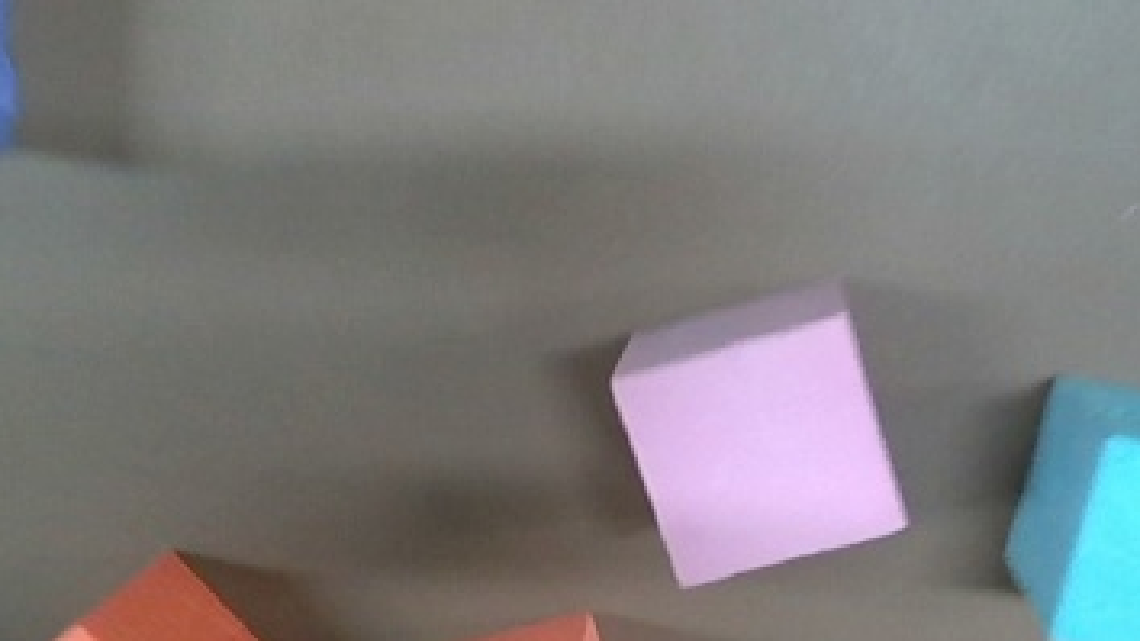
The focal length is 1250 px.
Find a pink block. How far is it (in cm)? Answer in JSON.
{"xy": [742, 401], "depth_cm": 31.1}
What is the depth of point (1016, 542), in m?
0.37
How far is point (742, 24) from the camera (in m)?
0.34
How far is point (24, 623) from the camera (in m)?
0.40
